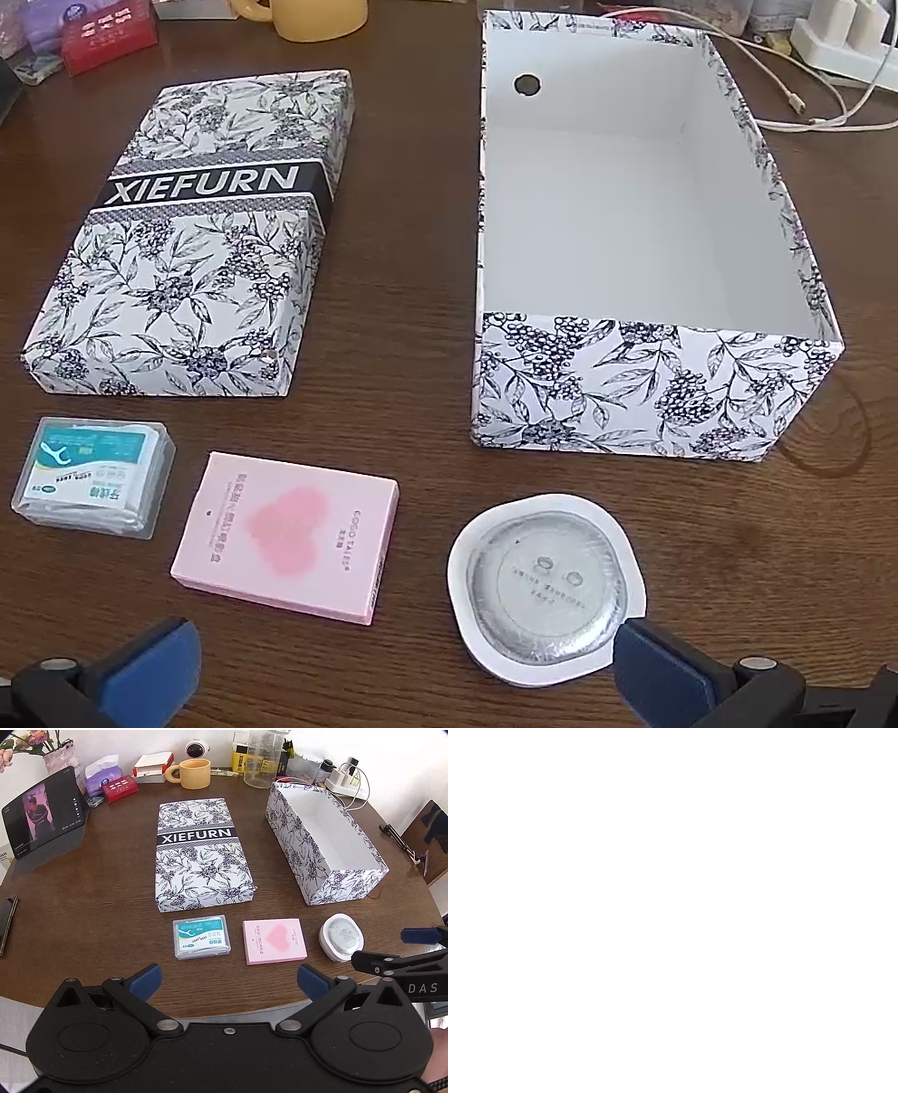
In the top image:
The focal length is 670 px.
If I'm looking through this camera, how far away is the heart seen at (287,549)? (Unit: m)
around 0.278 metres

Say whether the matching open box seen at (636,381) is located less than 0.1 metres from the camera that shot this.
no

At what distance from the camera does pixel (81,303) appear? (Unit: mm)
around 342 millimetres

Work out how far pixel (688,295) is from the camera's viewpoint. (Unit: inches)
around 15.0 inches

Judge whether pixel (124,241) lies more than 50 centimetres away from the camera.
no

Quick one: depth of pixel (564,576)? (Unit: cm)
around 25.4 centimetres

